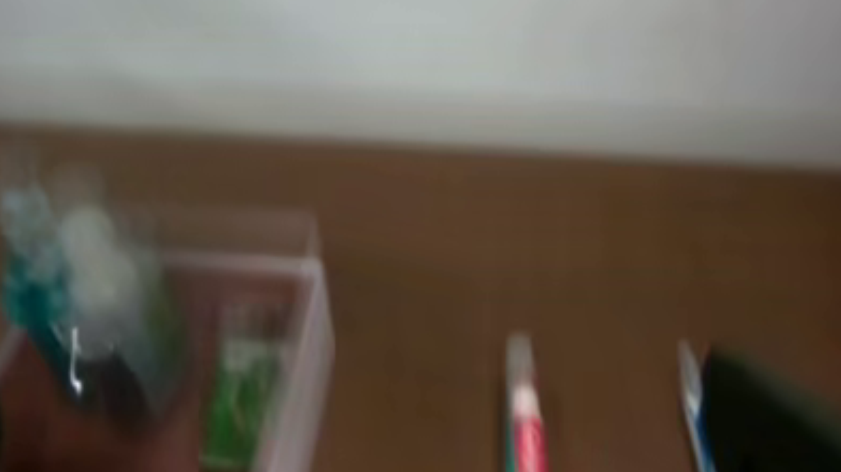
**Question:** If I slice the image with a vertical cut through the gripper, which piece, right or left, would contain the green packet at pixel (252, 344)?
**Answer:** Left.

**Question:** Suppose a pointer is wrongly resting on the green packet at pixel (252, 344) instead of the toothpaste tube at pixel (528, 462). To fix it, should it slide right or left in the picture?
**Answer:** Right.

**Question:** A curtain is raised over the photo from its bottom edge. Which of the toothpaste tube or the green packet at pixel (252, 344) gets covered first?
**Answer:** The toothpaste tube.

